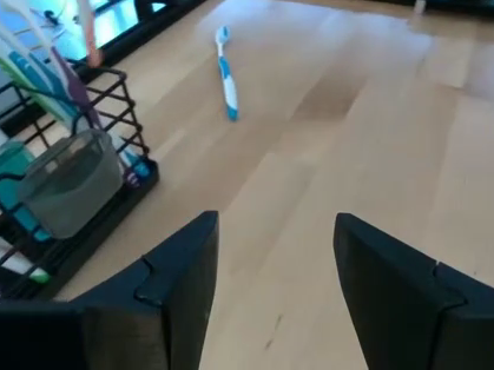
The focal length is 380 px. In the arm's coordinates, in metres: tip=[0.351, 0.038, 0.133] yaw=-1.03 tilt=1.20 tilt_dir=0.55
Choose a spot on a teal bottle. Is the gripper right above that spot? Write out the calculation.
Teal bottle: at (4, 164)
Spot straight below the gripper: below the picture
Offset right in the picture ~ -0.161 m
Offset up in the picture ~ 0.109 m
Picture right, in the arm's axes = (cos(yaw), sin(yaw)) = (cos(-1.03), sin(-1.03)) = (0.515, -0.857)
Picture up, in the arm's axes = (-sin(yaw), cos(yaw)) = (0.857, 0.515)
Move = offset right * picture right + offset up * picture up = -0.161 * (0.515, -0.857) + 0.109 * (0.857, 0.515) = (0.010, 0.194) m
Target = tip + move = (0.351, 0.038) + (0.010, 0.194) = (0.361, 0.232) m
Length of the move = sqrt(0.010**2 + 0.194**2) = 0.194 m
Lined up (within 0.02 m)? 0.194 >= 0.02, so no
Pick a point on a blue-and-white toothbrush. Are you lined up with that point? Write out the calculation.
Blue-and-white toothbrush: at (230, 91)
Spot straight below the gripper: below the picture
Offset right in the picture ~ -0.022 m
Offset up in the picture ~ 0.282 m
Picture right, in the arm's axes = (cos(yaw), sin(yaw)) = (cos(-1.03), sin(-1.03)) = (0.515, -0.857)
Picture up, in the arm's axes = (-sin(yaw), cos(yaw)) = (0.857, 0.515)
Move = offset right * picture right + offset up * picture up = -0.022 * (0.515, -0.857) + 0.282 * (0.857, 0.515) = (0.230, 0.164) m
Target = tip + move = (0.351, 0.038) + (0.230, 0.164) = (0.581, 0.202) m
Length of the move = sqrt(0.230**2 + 0.164**2) = 0.282 m
Lined up (within 0.02 m)? 0.282 >= 0.02, so no
